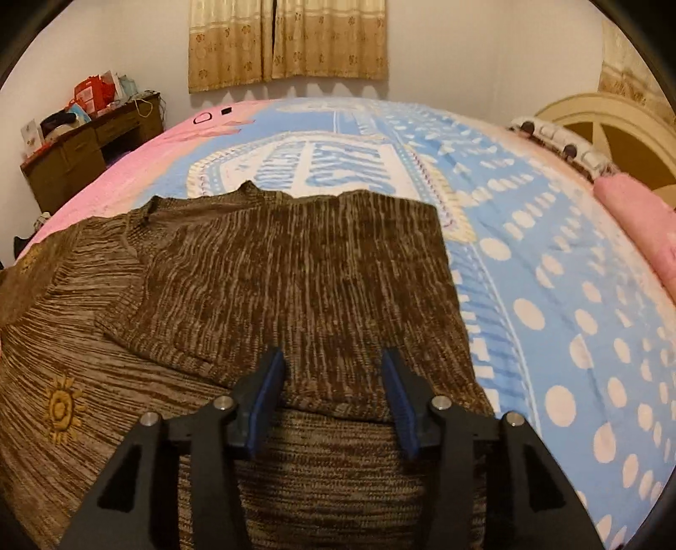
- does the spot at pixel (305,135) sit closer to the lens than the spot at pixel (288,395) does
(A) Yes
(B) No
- B
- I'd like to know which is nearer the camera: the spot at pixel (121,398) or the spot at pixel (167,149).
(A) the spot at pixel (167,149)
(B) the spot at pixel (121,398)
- B
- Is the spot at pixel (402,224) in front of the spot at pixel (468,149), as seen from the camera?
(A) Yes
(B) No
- A
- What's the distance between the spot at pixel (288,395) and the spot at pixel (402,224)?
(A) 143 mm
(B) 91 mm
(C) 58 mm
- A
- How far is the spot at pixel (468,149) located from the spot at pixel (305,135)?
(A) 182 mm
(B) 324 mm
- B
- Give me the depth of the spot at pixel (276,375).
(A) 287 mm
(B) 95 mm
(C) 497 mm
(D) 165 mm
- B
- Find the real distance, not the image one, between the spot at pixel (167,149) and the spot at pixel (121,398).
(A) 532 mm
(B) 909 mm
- A
